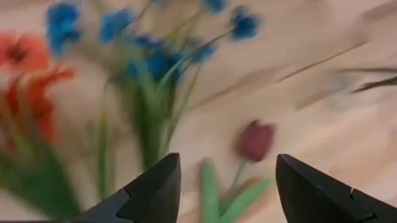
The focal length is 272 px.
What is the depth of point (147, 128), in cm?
29.9
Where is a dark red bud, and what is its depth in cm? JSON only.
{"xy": [255, 141], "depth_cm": 35.6}
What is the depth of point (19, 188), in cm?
24.7
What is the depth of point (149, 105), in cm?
29.4
